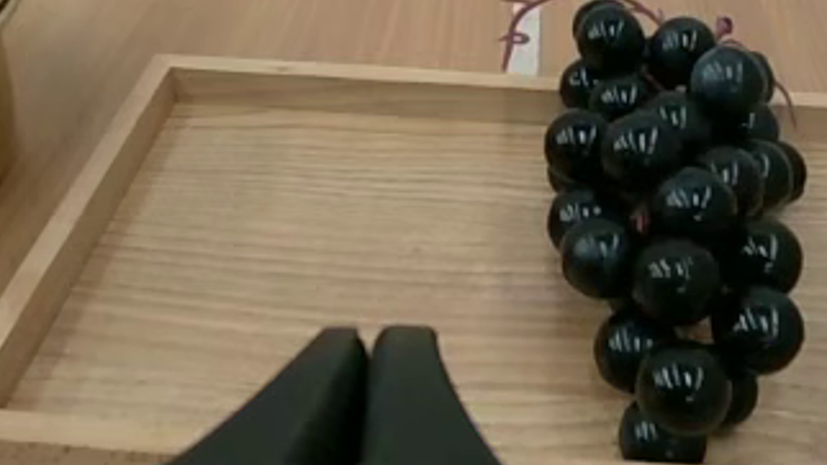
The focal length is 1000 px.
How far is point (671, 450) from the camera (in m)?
0.224
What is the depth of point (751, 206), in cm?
25.6
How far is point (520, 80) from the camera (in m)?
0.344
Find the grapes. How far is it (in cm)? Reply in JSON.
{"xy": [671, 217], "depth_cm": 24.0}
